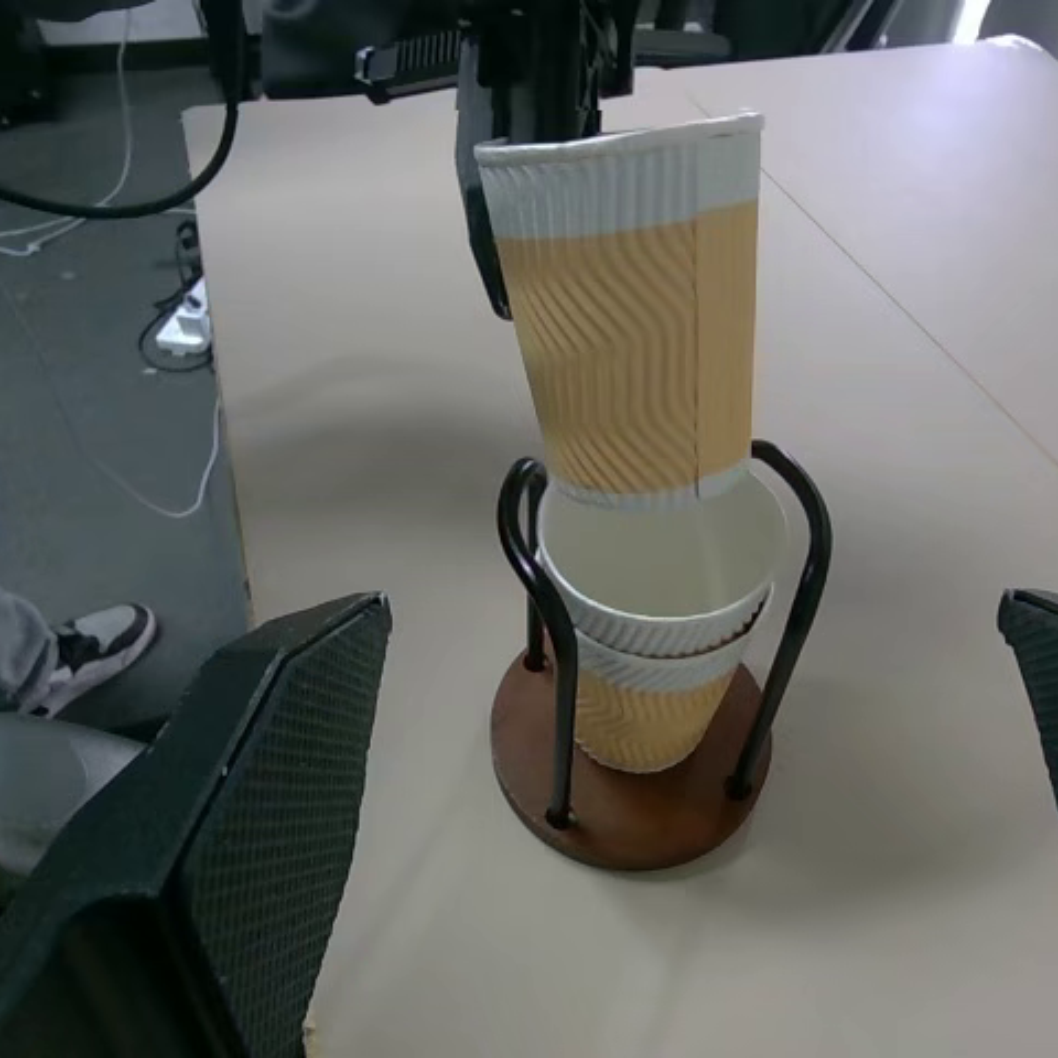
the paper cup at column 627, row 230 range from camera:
6.8 inches.
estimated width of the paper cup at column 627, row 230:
2.1 inches.
